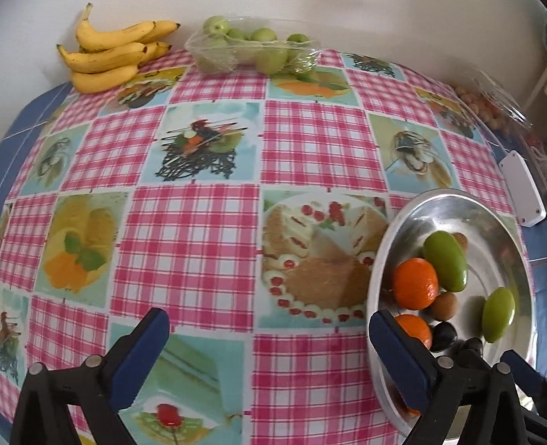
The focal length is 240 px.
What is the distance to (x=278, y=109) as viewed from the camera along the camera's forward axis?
26.1 centimetres

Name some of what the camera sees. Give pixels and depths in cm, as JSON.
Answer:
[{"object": "pink checked tablecloth", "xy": [200, 238], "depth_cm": 19.2}, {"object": "tray", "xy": [459, 202], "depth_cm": 18.7}]

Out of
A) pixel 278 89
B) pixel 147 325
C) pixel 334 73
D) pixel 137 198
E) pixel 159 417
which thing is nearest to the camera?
pixel 147 325

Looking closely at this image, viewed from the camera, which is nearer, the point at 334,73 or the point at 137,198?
the point at 137,198

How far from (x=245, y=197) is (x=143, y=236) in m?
0.10

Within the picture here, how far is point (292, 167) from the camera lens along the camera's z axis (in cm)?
22.6

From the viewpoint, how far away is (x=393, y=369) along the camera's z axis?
0.245ft

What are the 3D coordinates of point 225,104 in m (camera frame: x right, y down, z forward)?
(-0.057, -0.143, 0.262)

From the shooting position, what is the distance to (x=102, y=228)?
0.19 m

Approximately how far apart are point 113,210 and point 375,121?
31.3 cm

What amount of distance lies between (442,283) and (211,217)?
8.04 inches

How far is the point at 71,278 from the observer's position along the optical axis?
16.7 cm

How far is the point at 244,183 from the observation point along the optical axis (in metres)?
0.21

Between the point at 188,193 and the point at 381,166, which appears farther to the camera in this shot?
the point at 381,166

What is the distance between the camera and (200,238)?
19.2 cm

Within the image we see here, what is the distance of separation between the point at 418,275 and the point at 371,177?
11.2 centimetres

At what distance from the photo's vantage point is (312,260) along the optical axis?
187mm

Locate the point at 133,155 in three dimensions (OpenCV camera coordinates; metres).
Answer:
(-0.155, -0.077, 0.229)
